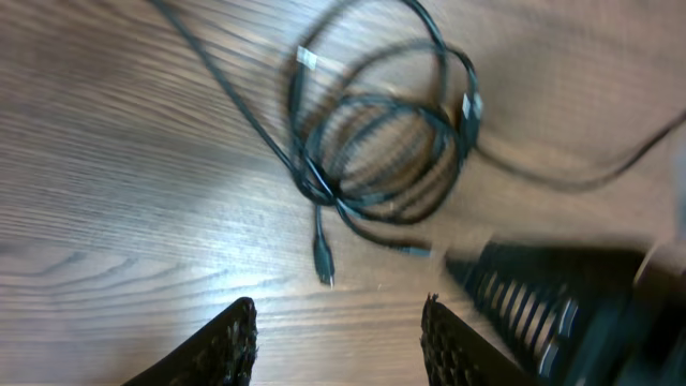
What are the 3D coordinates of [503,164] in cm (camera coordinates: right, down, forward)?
(13.1, -2.4, 28.6)

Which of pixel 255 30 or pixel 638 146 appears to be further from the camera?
pixel 638 146

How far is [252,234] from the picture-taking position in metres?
0.253

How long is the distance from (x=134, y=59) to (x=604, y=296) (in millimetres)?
249

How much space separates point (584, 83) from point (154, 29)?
30.4 cm

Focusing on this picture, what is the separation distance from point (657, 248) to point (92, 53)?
556 millimetres

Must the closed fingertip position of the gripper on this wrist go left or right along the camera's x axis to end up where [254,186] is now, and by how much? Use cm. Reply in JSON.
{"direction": "left", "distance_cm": 6.0}

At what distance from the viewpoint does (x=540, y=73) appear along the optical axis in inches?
10.16

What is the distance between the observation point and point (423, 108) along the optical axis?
246mm

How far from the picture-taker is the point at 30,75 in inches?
7.08

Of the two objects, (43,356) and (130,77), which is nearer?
(130,77)

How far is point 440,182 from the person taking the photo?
0.276 metres

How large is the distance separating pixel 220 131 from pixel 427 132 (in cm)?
14.3

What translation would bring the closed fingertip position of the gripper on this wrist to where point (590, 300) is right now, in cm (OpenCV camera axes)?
(9.8, 0.8, 4.1)

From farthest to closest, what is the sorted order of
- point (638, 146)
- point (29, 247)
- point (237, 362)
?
point (638, 146) → point (29, 247) → point (237, 362)

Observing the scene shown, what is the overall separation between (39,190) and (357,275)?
22.4 centimetres

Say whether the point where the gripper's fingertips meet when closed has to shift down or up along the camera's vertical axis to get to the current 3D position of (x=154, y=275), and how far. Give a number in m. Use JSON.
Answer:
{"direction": "down", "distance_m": 0.024}

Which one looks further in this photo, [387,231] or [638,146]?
[638,146]

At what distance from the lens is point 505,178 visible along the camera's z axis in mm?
292

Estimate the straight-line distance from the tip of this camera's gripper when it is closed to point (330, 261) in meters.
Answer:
0.187

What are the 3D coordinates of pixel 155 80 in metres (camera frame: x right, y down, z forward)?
(-0.106, -0.064, 0.195)

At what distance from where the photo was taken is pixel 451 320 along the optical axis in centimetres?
7.8

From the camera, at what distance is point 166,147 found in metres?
0.212

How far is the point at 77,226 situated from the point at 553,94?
0.350 metres

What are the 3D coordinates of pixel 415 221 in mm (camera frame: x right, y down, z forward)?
(59, 23, 287)

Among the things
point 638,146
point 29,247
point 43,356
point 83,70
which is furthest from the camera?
point 638,146

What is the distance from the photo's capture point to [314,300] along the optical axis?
0.967 feet
